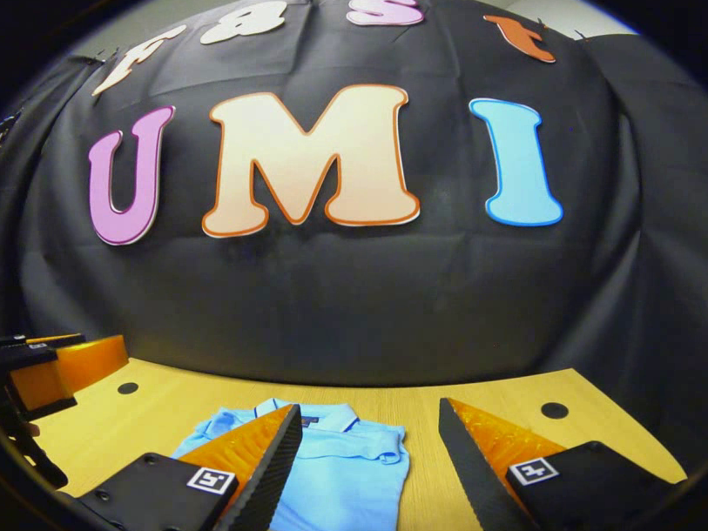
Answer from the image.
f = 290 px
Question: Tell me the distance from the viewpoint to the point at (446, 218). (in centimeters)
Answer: 41.2 centimeters.

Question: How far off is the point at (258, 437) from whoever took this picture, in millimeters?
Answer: It's 94 millimeters away.

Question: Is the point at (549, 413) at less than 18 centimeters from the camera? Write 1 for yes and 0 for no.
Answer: 0

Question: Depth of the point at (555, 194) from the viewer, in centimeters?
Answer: About 40.8 centimeters.

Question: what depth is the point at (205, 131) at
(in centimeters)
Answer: 38.2 centimeters.

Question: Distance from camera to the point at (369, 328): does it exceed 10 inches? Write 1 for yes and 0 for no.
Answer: 1

